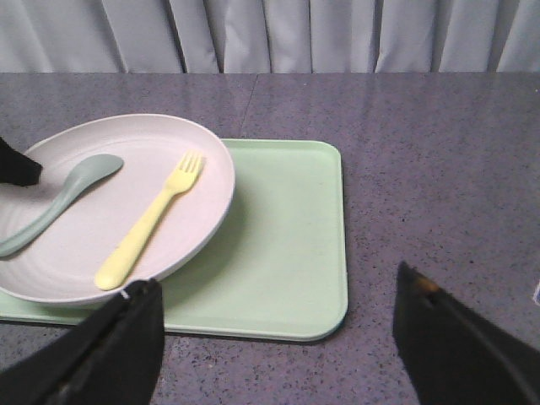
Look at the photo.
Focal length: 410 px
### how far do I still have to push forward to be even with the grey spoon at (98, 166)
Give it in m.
Approx. 0.34 m.

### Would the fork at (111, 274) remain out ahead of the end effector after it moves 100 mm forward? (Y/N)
Y.

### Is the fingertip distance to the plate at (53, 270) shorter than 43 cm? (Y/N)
Y.

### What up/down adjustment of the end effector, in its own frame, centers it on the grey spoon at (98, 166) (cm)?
6 cm down.

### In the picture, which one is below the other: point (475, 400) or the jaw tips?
Point (475, 400).

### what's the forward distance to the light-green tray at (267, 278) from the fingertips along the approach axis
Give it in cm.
Approx. 20 cm.

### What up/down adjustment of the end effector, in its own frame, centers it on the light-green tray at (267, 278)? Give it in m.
0.12 m down.

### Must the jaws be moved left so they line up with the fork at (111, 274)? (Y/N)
Y.

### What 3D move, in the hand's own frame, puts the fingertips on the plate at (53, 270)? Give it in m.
0.19 m to the left, 0.12 m down, 0.22 m forward.

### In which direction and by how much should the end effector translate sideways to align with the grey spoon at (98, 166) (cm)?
19 cm to the left.

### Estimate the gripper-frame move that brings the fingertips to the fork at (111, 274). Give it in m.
0.13 m to the left, 0.11 m down, 0.20 m forward.

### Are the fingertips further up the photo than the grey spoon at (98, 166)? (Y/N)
N.

